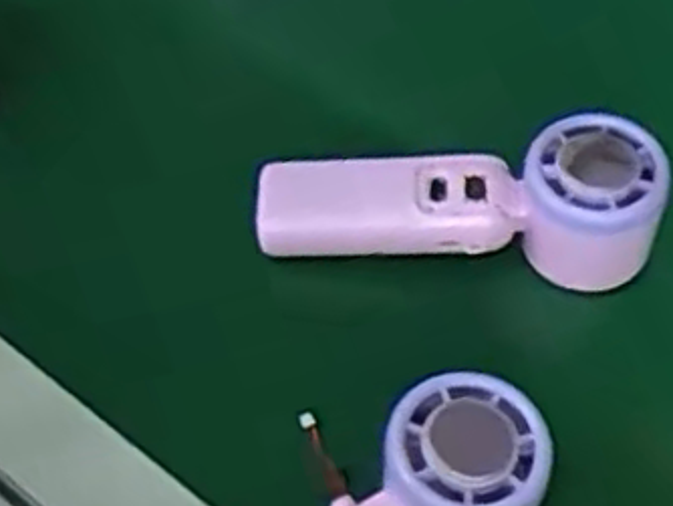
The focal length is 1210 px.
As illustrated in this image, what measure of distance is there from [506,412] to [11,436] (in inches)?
7.90

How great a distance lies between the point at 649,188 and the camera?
19.15 inches

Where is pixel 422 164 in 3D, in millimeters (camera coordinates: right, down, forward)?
(36, -38, 520)

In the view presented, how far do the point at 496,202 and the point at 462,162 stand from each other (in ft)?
0.076

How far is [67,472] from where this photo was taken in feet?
1.599

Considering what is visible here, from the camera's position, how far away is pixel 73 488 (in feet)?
1.592

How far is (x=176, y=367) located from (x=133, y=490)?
20.9 centimetres

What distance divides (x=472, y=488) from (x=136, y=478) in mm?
142

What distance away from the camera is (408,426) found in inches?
16.96

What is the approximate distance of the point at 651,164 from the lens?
0.496 metres

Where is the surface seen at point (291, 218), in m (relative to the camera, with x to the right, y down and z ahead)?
(-0.019, -0.014, 0.512)

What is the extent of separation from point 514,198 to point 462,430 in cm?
12.2

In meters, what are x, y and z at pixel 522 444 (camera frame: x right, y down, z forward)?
(0.065, 0.067, 0.432)

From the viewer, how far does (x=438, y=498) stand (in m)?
0.420

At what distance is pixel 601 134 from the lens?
50.7 cm

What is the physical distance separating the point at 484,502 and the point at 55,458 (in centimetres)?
17.9

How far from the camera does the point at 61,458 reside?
0.490m

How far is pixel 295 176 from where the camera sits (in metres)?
0.526

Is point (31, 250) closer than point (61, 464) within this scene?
No

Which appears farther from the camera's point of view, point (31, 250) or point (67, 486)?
point (31, 250)
